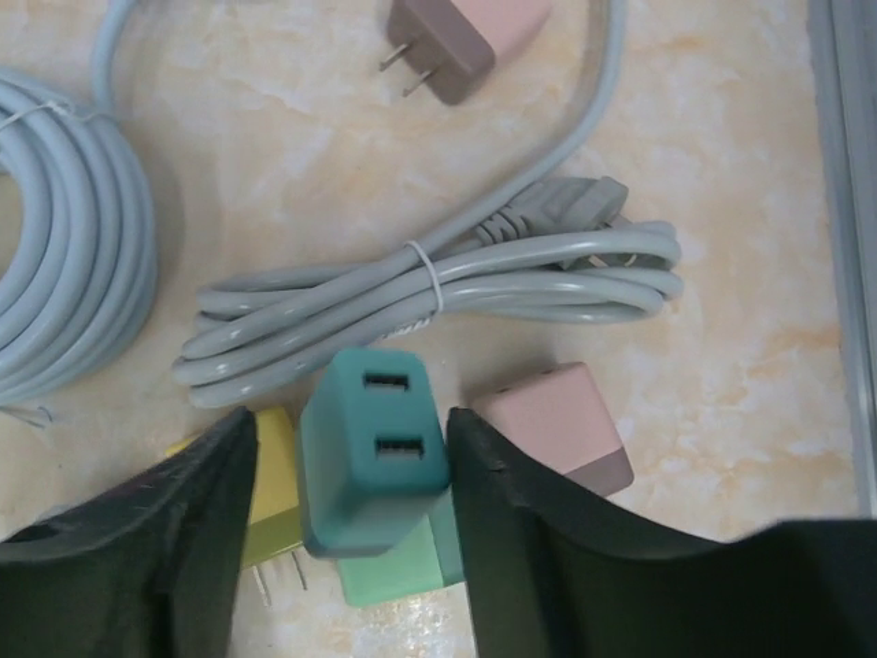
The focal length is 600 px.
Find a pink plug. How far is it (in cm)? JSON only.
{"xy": [547, 411], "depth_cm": 20.0}
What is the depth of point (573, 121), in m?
0.24
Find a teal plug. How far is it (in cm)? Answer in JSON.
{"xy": [373, 459], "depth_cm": 12.2}
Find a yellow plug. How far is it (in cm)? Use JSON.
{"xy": [272, 528], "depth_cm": 18.7}
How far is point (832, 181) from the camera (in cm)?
24.8
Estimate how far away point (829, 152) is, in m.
0.25
